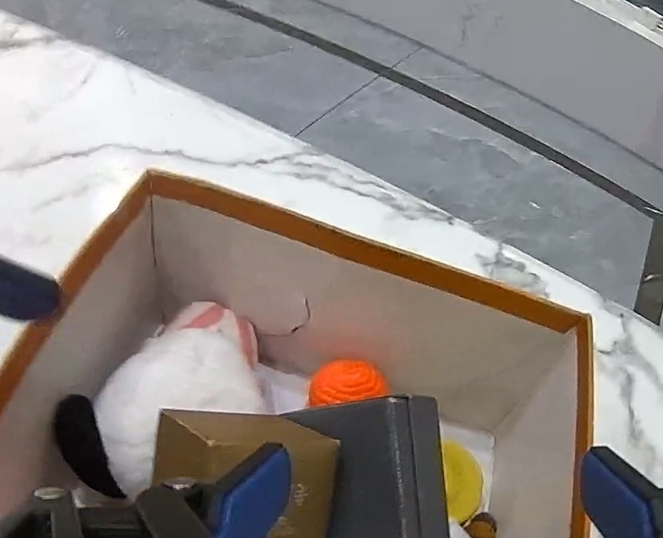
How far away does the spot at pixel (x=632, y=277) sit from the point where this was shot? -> 1058 millimeters
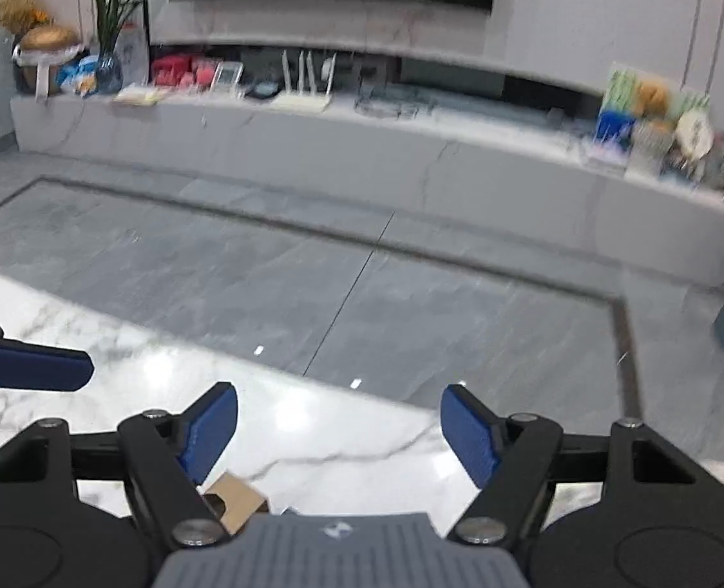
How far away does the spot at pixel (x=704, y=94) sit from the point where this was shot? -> 1217 millimeters
